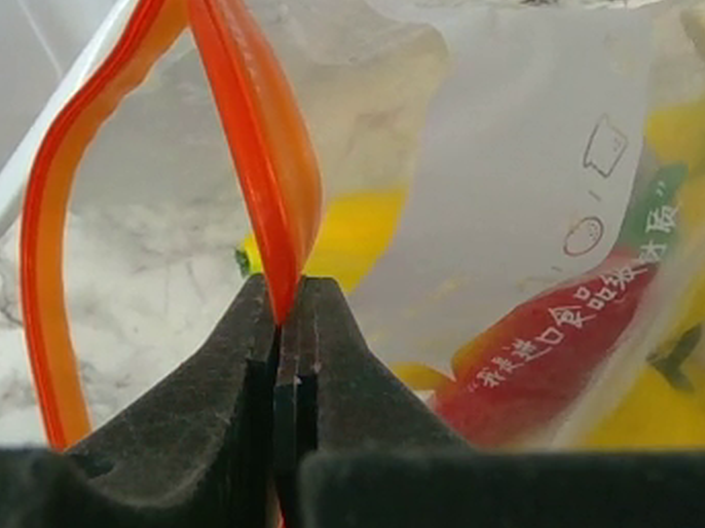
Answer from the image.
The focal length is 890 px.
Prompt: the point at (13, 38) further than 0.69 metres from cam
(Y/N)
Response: N

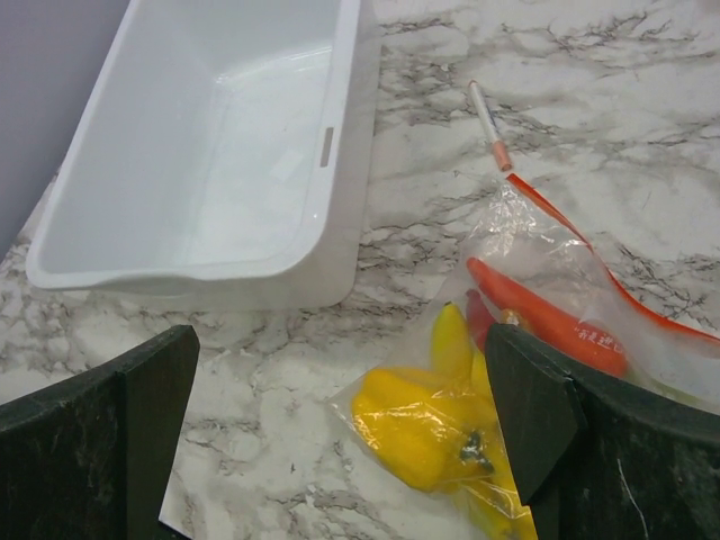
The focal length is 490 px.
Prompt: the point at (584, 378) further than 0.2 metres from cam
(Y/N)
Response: N

